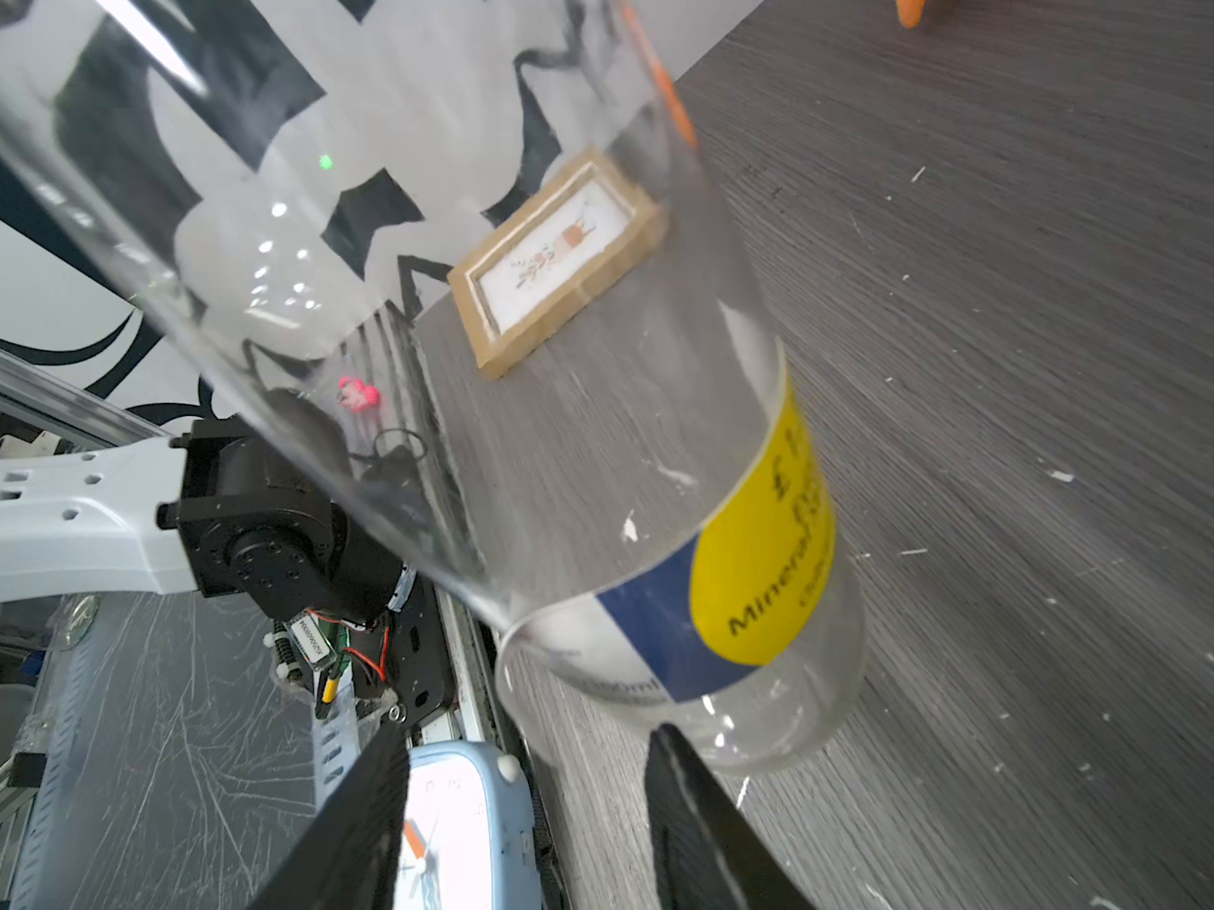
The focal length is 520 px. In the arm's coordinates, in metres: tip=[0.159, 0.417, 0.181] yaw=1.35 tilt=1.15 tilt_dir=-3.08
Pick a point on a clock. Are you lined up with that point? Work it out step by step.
Clock: at (466, 863)
Spot straight below the gripper: (753, 798)
Error right in the image ≈ -0.118 m
Error up in the image ≈ -0.021 m
Image right, in the arm's axes = (cos(yaw), sin(yaw)) = (cos(1.35), sin(1.35)) = (0.219, 0.976)
Image up, in the arm's axes = (-sin(yaw), cos(yaw)) = (-0.976, 0.219)
Move = error right × image right + error up × image up = -0.118 × (0.219, 0.976) + (-0.021) × (-0.976, 0.219) = (-0.005, -0.120) m
Target = tip + move = (0.159, 0.417) + (-0.005, -0.120) = (0.154, 0.297) m
Length of the move = √((-0.005)² + (-0.120)²) = 0.120 m
Lined up (within 0.02 m)? 0.120 ≥ 0.02, so no
